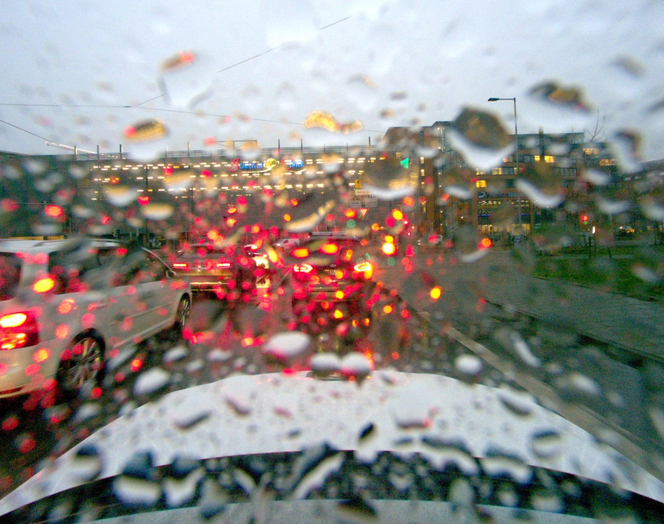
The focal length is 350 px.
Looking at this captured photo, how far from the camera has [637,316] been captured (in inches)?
237

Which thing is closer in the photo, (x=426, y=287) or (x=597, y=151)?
(x=426, y=287)

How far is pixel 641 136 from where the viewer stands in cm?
1321

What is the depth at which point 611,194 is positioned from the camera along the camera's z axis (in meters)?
14.0

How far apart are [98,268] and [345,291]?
4455 millimetres

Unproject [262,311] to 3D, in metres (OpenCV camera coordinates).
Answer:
(-1.42, 1.00, 7.22)

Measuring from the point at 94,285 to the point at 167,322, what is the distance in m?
1.95

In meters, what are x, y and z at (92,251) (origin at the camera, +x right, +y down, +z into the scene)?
(-2.75, -0.12, 3.99)

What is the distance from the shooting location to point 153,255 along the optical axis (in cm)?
545

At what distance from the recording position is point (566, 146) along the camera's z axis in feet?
47.3

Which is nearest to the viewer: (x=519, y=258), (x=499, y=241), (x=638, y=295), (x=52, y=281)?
(x=52, y=281)

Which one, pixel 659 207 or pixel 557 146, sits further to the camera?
pixel 659 207

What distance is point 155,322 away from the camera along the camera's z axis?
17.5 ft

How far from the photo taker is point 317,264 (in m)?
7.28

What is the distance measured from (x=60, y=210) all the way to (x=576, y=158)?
46255 mm

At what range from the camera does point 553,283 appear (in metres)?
9.75

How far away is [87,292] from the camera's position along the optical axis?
3.79 m

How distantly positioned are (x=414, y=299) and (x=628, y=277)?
269 inches

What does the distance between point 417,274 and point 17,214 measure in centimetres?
1262

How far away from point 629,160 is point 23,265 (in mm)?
18350

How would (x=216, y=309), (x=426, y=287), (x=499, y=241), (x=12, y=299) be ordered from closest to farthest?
(x=12, y=299) < (x=216, y=309) < (x=426, y=287) < (x=499, y=241)

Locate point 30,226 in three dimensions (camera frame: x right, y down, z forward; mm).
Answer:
(-2972, -355, 3411)

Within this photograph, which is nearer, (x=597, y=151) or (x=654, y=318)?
(x=654, y=318)
